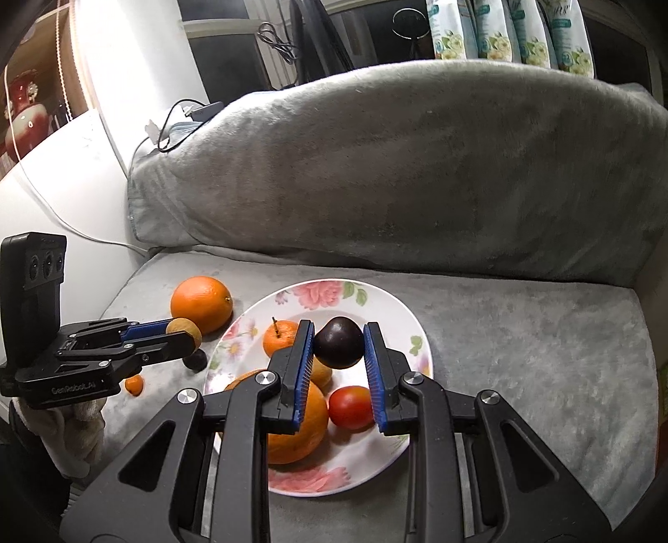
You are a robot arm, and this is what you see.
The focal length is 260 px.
depth to point column 296, row 412 ... 6.7 cm
small mandarin position in the image ... column 281, row 337
pixel of the plate ... column 401, row 318
the dark purple fruit at pixel column 338, row 343 distance from viewpoint ... 10.9 cm
farther from viewpoint point column 278, row 202 vs point column 342, row 87 ... point column 278, row 202
